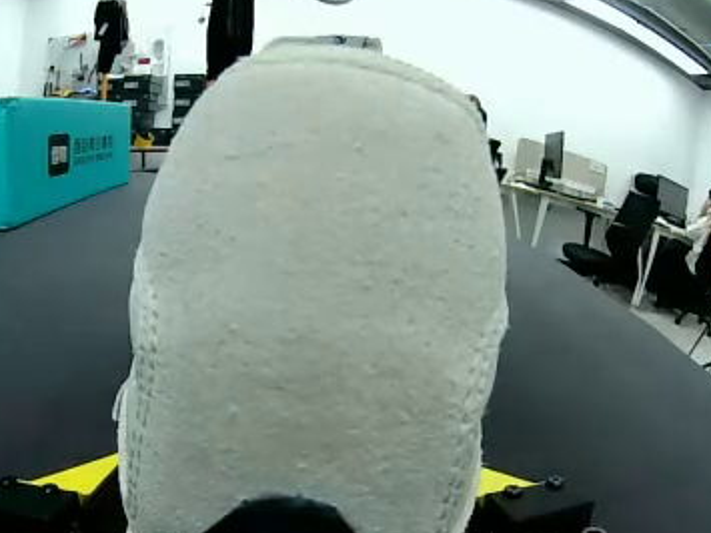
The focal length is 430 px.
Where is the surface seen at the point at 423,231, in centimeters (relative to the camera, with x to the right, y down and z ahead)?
(1.1, -0.6, 6.6)

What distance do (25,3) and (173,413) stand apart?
169.22 inches

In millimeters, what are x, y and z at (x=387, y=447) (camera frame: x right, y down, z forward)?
(6, 28, 62)

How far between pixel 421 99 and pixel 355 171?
1.8 centimetres

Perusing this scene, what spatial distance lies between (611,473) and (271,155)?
19.5 centimetres

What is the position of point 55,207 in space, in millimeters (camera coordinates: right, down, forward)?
(-393, -88, 456)

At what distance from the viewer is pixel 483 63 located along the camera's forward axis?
3081mm

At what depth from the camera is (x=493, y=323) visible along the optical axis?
2.69 inches

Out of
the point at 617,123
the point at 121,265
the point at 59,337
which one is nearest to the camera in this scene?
the point at 59,337

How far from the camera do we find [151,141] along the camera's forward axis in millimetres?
2568

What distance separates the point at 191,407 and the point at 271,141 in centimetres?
4.4

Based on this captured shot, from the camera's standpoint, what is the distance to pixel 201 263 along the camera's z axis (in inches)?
2.45

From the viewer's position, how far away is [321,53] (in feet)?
0.22

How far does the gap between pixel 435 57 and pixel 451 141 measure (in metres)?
3.44

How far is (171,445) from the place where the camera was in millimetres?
60

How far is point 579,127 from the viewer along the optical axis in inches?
131.81

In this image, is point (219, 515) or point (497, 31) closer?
point (219, 515)

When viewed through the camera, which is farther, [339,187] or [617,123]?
[617,123]

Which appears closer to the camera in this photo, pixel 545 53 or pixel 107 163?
pixel 107 163

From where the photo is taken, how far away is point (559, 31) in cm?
306.0

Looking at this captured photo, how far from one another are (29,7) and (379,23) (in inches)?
120.24

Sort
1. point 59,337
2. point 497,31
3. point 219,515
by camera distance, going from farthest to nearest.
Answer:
1. point 497,31
2. point 59,337
3. point 219,515

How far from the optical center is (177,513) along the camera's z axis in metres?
0.06
